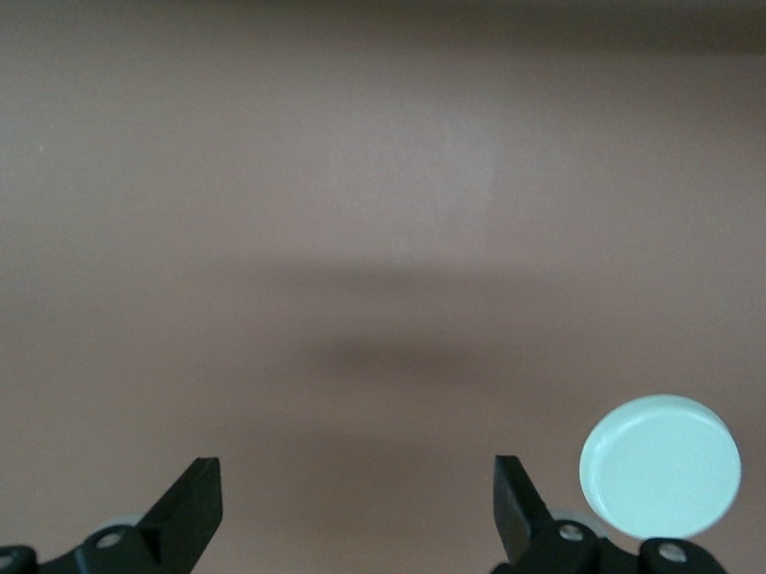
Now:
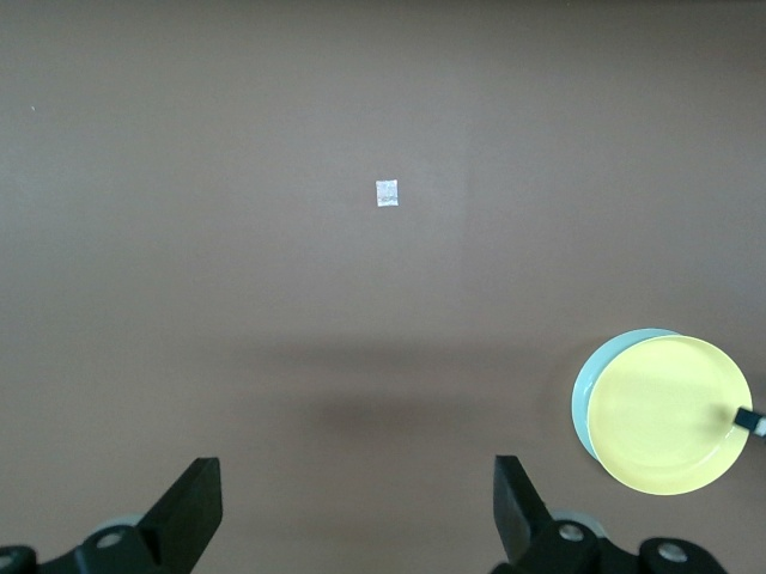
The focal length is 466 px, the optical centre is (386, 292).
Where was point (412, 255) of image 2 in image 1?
[426, 315]
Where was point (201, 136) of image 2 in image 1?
[212, 186]
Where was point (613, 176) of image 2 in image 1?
[642, 242]
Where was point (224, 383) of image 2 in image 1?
[235, 431]
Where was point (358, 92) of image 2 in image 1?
[376, 145]
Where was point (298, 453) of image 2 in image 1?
[307, 500]
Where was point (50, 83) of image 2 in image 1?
[59, 126]
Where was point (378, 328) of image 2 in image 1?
[389, 386]
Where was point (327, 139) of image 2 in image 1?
[342, 193]
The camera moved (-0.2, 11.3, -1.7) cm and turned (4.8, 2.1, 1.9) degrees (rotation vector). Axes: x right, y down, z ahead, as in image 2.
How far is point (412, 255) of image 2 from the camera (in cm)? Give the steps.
In image 1: (426, 315)
Lens distortion: small
With the camera's turn undone = (426, 315) rotated by (-4.8, -2.1, -1.9) degrees = (410, 353)
Parallax in y = 353 - 255 = 98 px
Pixels from centre = 353 - 292 = 61 px
Depth = (focal length * move down - pixels from centre * move ahead) / parallax = (466 * 11.3 - 61 * (-1.7)) / 98 = (5265.8 - (-103.7)) / 98 = 5369.5 / 98 = 54.8 cm
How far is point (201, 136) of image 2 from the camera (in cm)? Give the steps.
In image 1: (212, 186)
Lens distortion: small
With the camera's turn undone = (212, 186) rotated by (-4.8, -2.1, -1.9) degrees = (192, 231)
Parallax in y = 231 - 136 = 95 px
Pixels from centre = 231 - 292 = -61 px
Depth = (focal length * move down - pixels from centre * move ahead) / parallax = (466 * 11.3 - (-61) * (-1.7)) / 95 = (5265.8 - 103.7) / 95 = 5162.1 / 95 = 54.3 cm
